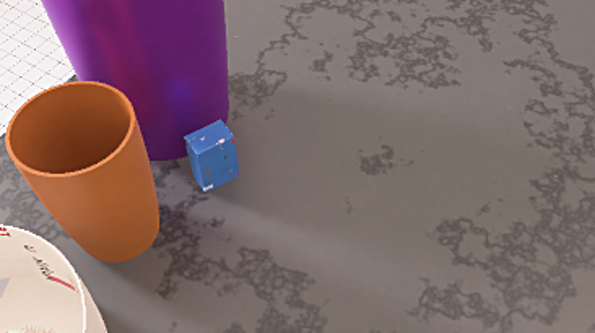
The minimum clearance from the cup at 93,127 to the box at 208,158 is 3.6 cm.
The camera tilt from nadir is 37°.
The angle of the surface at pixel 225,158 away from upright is 0°.
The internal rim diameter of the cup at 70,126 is 7.5 cm.
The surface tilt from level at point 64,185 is 90°.
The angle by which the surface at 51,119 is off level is 89°.
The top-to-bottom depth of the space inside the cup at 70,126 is 12.1 cm.
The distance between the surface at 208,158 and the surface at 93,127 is 8.9 cm.
